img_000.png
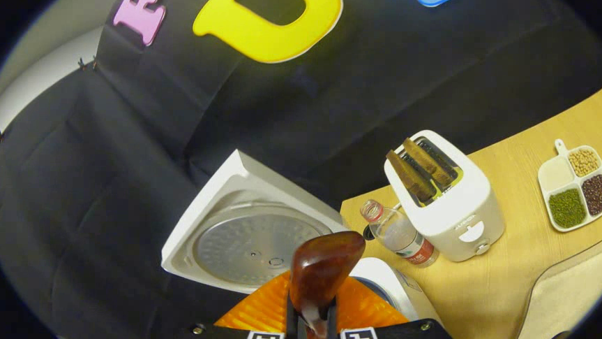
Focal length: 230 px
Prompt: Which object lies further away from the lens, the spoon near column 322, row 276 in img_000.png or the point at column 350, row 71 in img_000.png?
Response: the point at column 350, row 71 in img_000.png

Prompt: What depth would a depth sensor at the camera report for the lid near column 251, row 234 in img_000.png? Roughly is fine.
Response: 232 millimetres

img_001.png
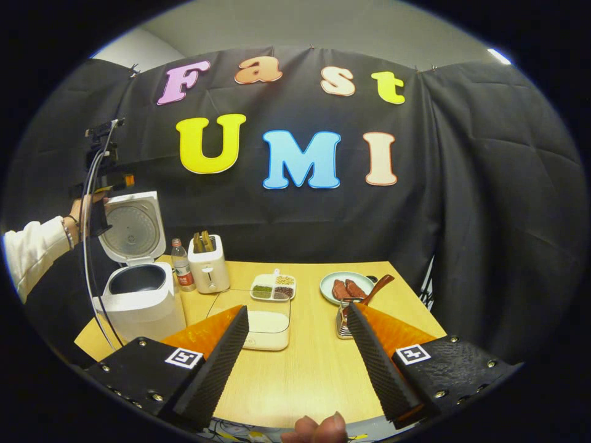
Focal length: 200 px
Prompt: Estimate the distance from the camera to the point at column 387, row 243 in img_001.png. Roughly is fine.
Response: 931 millimetres

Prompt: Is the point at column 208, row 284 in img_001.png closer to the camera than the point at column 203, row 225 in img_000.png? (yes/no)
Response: no

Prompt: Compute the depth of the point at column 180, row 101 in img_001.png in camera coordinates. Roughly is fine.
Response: 661 millimetres

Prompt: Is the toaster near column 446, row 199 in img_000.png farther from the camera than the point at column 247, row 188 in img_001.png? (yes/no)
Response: no

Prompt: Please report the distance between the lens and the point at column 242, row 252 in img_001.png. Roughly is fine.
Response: 922 millimetres

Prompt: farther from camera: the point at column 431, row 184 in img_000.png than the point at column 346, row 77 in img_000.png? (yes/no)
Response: no

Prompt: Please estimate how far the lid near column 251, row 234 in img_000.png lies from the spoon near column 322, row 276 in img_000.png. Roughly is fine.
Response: 167 millimetres

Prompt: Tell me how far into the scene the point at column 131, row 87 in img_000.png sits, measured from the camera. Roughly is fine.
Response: 587 millimetres

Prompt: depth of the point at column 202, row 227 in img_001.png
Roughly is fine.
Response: 864 millimetres

